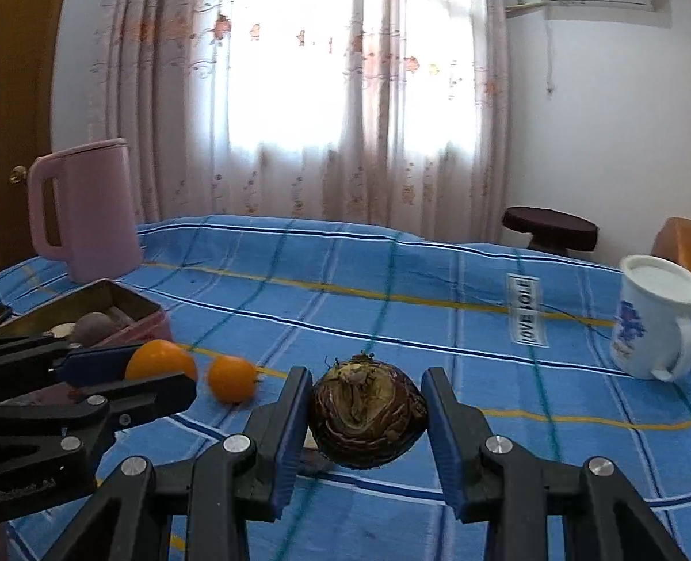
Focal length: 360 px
Next: depth of point [294, 173] minus depth of point [625, 300]. No need to be exact. Answer: 1082 millimetres
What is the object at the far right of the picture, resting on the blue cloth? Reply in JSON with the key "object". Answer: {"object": "white mug"}
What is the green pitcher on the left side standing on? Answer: The pitcher is pink, not green, and it stands on the blue striped cloth.
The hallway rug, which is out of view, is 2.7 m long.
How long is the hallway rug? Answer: 2.7 m
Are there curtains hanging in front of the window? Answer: Yes, there are.
